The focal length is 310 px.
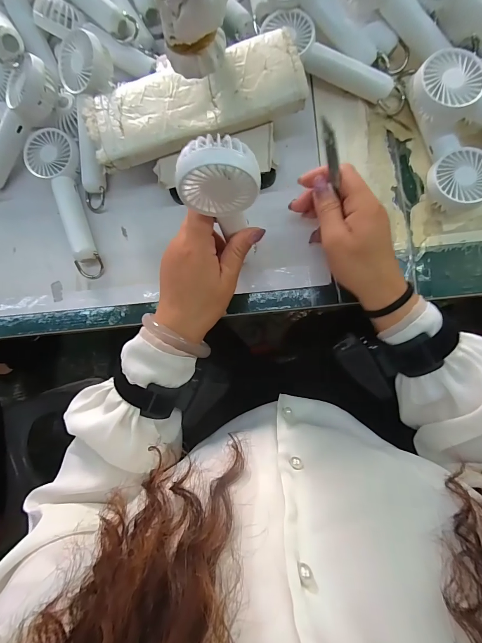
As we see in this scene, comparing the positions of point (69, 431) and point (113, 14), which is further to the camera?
point (113, 14)

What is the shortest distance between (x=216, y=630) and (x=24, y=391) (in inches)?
51.27

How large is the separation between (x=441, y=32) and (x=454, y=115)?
10.0cm

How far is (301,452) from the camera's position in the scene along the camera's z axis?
0.247m

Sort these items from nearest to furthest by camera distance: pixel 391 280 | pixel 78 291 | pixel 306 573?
pixel 306 573
pixel 391 280
pixel 78 291

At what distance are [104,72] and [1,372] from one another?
1.084m

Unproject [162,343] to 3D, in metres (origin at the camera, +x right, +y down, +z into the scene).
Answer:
(-0.068, 0.019, 0.269)

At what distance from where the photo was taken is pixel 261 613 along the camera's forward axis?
15.5 centimetres

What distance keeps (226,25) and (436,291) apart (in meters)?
0.365

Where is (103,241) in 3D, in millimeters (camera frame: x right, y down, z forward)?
(-156, -91, 356)

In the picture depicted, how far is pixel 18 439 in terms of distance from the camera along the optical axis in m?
0.705

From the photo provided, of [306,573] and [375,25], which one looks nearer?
[306,573]

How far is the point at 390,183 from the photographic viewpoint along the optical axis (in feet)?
1.065

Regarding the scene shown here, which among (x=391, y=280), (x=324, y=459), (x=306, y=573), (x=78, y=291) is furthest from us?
(x=78, y=291)

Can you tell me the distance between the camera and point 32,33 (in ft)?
1.163

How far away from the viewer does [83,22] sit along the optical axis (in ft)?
1.135

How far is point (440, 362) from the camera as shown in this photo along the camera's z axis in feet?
0.879

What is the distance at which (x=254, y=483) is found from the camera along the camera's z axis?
219 millimetres

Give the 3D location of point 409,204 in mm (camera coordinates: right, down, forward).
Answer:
(173, -120, 321)

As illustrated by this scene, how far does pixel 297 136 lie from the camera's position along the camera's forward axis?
0.345 meters

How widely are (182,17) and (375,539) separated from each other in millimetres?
352

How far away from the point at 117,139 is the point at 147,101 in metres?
0.047

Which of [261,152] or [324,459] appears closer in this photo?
[324,459]
